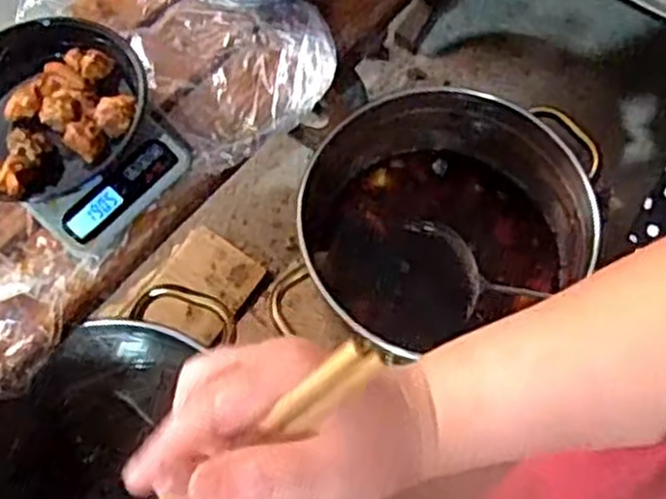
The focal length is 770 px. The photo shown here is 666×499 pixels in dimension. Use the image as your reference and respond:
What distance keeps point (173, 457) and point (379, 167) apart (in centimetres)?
70.8

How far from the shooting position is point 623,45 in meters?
1.27

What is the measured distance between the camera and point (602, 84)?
1279mm

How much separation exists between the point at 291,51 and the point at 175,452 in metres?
0.58

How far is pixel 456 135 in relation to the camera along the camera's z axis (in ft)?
3.14

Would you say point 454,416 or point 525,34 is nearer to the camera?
point 454,416

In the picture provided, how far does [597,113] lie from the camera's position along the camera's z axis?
1271mm

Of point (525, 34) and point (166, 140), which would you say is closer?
point (166, 140)

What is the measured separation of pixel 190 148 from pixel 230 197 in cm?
42.8

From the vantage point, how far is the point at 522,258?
93.4cm

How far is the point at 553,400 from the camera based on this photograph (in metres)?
0.35

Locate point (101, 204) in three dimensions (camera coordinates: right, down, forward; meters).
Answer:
(-0.229, -0.045, 0.756)

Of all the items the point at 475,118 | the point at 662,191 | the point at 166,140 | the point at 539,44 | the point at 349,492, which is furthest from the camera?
the point at 539,44

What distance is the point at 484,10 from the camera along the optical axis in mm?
1328

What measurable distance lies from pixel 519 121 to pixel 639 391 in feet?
1.94

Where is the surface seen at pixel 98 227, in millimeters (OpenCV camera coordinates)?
(-230, -22, 752)

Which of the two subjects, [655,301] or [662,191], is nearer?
[655,301]

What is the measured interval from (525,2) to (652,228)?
29.61 inches

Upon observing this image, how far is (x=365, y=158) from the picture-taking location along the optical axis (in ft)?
3.31

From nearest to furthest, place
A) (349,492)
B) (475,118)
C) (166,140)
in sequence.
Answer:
(349,492)
(166,140)
(475,118)

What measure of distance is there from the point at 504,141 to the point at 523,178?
0.208ft

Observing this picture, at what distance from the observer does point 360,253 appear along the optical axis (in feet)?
3.16

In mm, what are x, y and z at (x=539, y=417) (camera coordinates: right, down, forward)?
(92, 74, 354)
